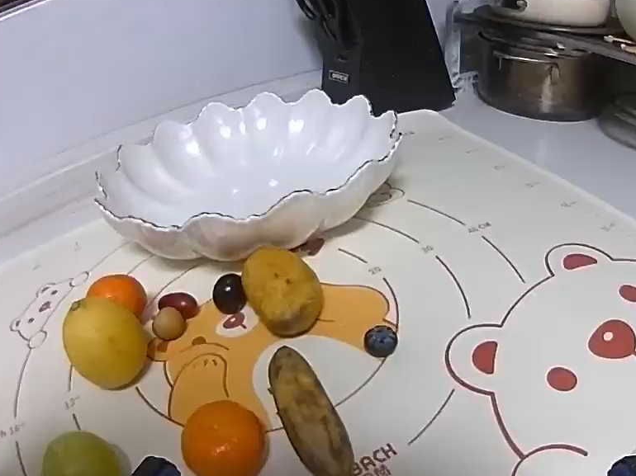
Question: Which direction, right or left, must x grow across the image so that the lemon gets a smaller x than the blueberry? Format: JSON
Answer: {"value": "right"}

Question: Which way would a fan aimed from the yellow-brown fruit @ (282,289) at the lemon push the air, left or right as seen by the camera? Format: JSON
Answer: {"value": "left"}

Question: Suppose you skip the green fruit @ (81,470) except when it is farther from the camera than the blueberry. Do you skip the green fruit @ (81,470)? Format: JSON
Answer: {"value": "yes"}

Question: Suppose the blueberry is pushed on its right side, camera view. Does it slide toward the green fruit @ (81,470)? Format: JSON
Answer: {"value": "yes"}

